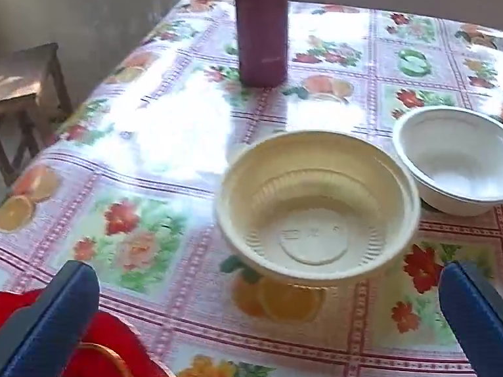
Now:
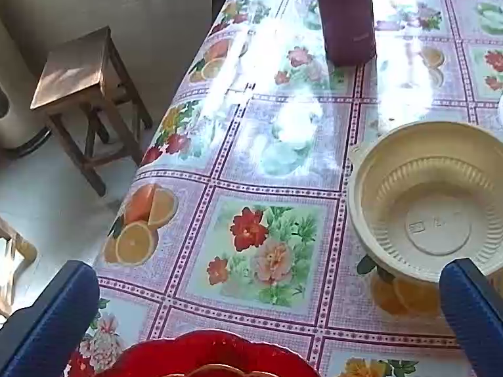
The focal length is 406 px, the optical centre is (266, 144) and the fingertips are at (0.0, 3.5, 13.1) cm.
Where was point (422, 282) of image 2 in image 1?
[291, 287]
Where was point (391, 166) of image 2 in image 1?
[271, 172]
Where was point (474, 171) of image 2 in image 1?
[358, 186]
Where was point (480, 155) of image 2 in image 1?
[366, 171]
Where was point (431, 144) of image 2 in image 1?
[316, 157]
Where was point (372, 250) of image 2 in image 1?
[240, 250]
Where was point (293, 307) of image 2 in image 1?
[149, 295]
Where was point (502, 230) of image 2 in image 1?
[381, 247]
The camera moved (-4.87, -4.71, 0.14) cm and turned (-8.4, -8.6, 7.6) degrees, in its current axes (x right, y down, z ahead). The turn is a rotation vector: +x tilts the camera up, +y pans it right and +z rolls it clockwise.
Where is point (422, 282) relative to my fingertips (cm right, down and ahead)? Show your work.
Same point in image 1: (291, 287)
Lens distortion: too large to triangulate
Estimated depth ≈ 23.5 cm
Right of the camera ≈ 10.0 cm
Down from the camera ≈ 8.9 cm
From the fingertips = (right, down, depth) − fingertips = (10.0, 8.9, 23.5) − (0.0, 3.5, 13.1) = (10.0, 5.4, 10.4) cm
Would the fingertips close on that exact spot? no
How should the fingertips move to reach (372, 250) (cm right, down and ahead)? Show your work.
Same point in image 1: (240, 250)
Lens distortion: too large to triangulate
Estimated depth ≈ 25.0 cm
Right of the camera ≈ 6.9 cm
Down from the camera ≈ 6.9 cm
From the fingertips = (right, down, depth) − fingertips = (6.9, 6.9, 25.0) − (0.0, 3.5, 13.1) = (6.9, 3.4, 11.9) cm
Would the fingertips close on that exact spot? no
